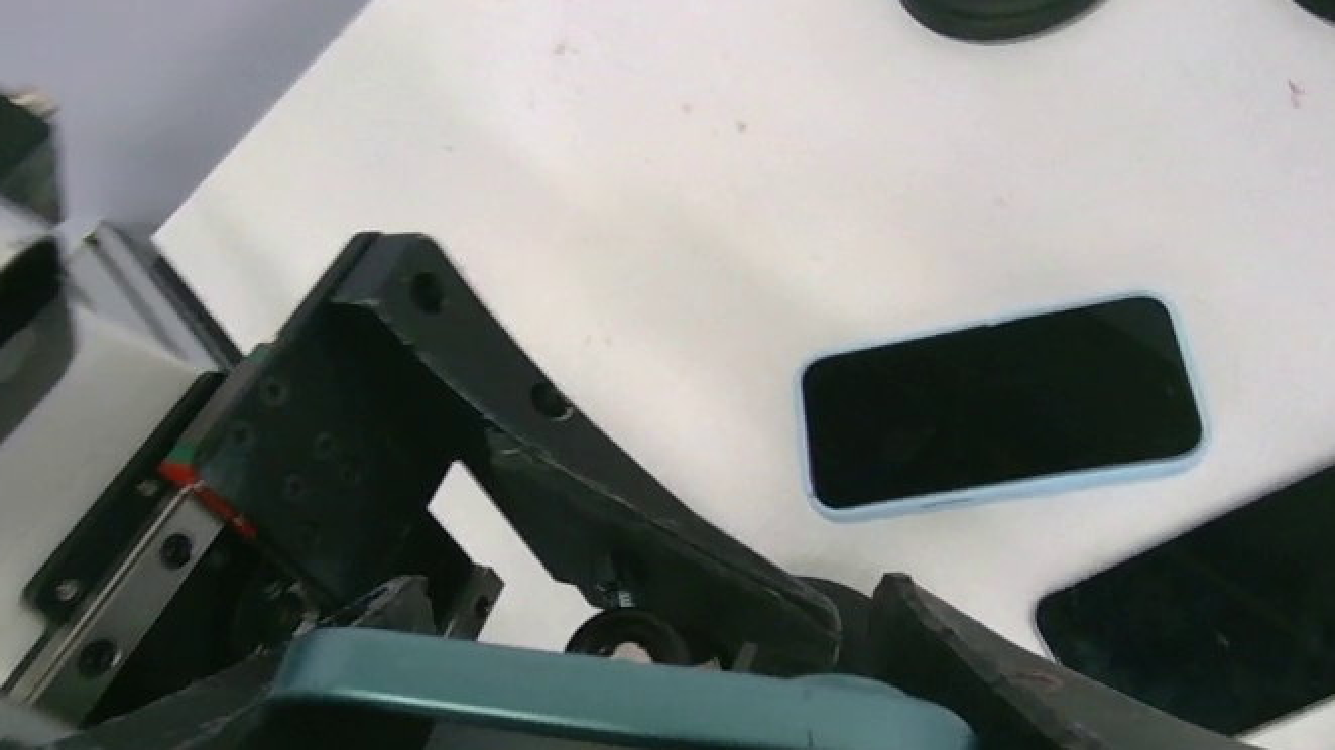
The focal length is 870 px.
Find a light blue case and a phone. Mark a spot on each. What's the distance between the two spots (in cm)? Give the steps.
Light blue case: pixel (1156, 468), depth ≈ 32.8 cm
Phone: pixel (1033, 404), depth ≈ 34.9 cm
Gap across the image ≈ 4.6 cm
Depth gap = 34.9 − 32.8 = 2.1 cm
Straight-line distance = √(gap across the image² + depth gap²) = √(4.6² + 2.1²) = 5.1 cm
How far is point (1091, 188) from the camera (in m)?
0.374
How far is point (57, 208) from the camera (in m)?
0.118
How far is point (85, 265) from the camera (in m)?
0.580
